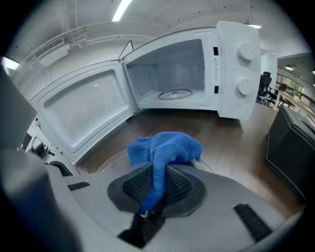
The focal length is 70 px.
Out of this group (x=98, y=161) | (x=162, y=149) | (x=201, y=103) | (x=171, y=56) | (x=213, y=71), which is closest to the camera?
(x=162, y=149)

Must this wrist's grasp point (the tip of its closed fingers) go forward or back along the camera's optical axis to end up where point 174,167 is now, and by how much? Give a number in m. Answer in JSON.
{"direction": "back", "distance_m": 0.022}

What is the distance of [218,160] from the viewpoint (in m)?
0.109

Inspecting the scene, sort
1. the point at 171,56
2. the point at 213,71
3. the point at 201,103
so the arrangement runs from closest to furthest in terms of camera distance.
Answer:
the point at 213,71 → the point at 201,103 → the point at 171,56

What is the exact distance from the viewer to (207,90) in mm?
182

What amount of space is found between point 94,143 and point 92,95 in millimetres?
168

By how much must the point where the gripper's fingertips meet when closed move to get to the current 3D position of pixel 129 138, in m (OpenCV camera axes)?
(-0.085, -0.012, 0.115)

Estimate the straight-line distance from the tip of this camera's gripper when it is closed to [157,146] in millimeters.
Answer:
23

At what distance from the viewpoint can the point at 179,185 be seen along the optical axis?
6.9cm

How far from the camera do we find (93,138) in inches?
8.34

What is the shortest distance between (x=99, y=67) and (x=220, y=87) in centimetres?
38.2

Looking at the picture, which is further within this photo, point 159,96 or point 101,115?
point 159,96

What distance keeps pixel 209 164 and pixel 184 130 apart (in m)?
0.105

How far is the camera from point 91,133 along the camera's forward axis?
206 millimetres

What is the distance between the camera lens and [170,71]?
1.280ft

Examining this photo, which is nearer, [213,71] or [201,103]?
[213,71]

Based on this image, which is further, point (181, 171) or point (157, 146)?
point (157, 146)

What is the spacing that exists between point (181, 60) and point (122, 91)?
35.0 cm

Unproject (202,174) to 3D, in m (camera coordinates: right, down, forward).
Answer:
(0.045, 0.050, 0.063)

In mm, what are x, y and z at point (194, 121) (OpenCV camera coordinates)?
(108, -12, 215)

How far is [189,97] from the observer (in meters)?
0.269

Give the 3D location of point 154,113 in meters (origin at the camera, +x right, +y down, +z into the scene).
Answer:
(-0.018, -0.051, 0.320)

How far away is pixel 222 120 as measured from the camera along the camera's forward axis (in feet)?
0.613

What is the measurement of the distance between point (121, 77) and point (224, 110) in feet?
1.234

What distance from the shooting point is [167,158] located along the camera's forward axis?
0.311ft

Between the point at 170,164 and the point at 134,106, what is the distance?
314mm

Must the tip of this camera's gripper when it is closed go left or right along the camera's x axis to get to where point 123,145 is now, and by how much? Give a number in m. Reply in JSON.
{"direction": "left", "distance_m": 0.098}
